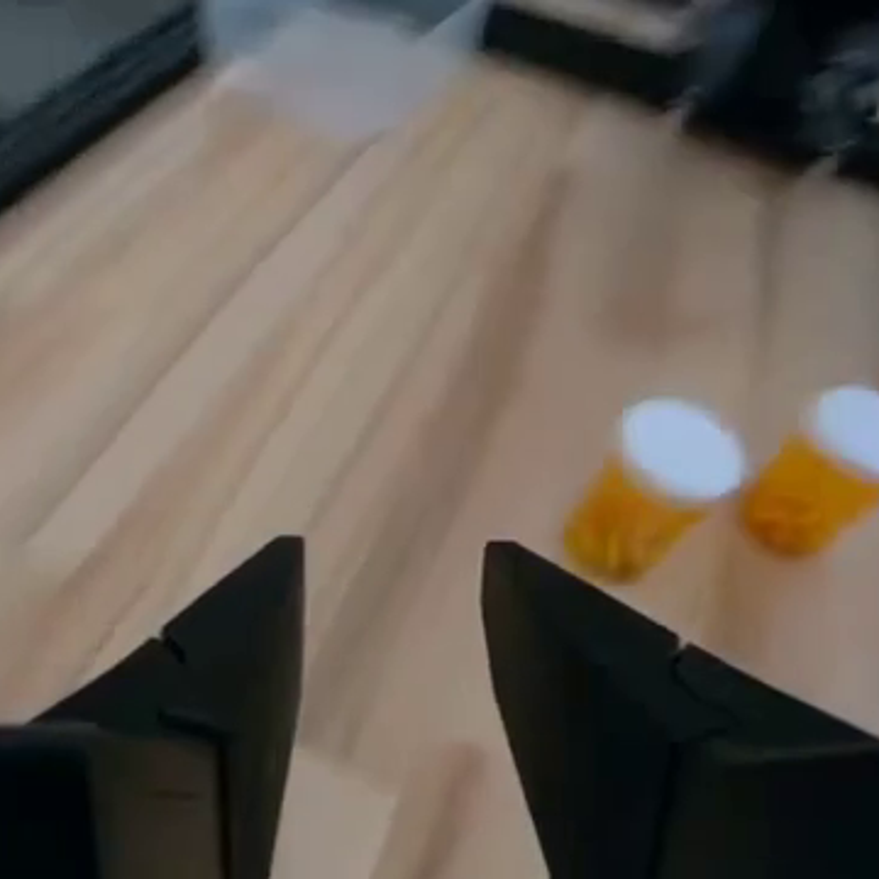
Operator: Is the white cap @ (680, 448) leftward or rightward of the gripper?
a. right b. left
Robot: a
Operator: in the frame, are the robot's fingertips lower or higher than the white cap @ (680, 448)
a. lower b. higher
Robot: a
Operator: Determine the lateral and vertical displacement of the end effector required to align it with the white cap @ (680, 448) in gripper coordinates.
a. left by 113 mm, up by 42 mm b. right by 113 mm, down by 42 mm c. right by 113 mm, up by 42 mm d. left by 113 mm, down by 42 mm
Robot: b
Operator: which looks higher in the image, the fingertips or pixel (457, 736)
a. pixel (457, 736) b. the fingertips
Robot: b
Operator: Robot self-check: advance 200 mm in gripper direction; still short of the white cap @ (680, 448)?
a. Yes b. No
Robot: b
